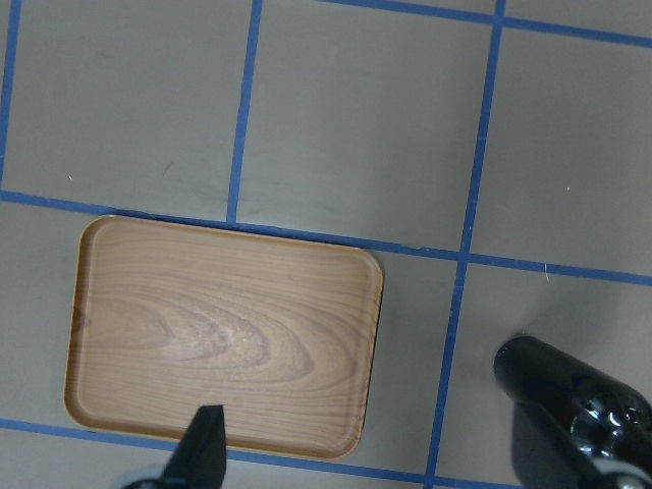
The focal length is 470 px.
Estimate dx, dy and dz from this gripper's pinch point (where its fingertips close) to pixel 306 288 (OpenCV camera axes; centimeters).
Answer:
(-3.7, -1.2, 32.6)

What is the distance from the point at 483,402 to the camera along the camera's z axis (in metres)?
0.50

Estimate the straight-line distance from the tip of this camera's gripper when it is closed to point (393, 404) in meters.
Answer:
0.36

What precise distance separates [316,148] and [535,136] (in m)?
0.22

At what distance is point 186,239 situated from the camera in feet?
1.59

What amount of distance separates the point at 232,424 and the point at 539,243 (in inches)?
14.60

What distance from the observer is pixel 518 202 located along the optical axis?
48.5 cm

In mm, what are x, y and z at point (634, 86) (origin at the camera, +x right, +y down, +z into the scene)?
(310, -161, 479)

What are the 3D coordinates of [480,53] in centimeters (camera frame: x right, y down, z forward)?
(15.2, -19.2, 47.6)

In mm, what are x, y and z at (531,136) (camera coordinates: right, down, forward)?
(205, -110, 481)

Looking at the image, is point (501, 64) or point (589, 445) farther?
point (501, 64)

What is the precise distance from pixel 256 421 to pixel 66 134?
1.161 ft

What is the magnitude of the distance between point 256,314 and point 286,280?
0.05m

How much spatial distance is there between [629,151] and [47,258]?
1.997 ft

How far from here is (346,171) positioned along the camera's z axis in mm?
483

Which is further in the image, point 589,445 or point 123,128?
point 123,128

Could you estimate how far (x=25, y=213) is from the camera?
0.48m

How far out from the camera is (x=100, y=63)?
477mm

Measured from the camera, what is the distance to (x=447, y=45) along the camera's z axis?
476mm

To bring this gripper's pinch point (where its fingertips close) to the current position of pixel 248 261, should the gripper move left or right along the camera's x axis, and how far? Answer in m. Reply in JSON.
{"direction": "left", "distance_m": 0.097}

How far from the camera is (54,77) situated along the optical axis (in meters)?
0.48

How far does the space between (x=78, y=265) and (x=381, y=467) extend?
0.38 meters

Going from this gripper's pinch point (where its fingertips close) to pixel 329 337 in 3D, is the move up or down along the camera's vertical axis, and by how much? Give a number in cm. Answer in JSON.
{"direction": "down", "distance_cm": 3.9}

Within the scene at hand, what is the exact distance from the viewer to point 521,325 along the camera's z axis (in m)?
0.49
